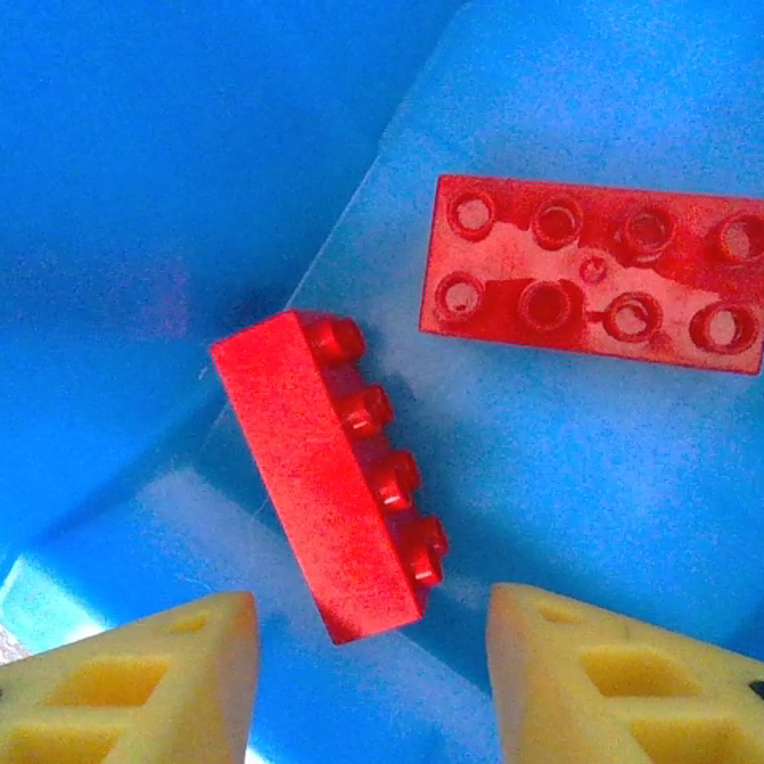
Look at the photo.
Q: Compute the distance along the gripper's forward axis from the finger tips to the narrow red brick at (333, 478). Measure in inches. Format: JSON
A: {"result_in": 1.2}
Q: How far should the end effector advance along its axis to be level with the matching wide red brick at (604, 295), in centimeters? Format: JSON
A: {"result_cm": 4.3}
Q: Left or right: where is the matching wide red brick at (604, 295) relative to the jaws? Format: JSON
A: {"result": "right"}
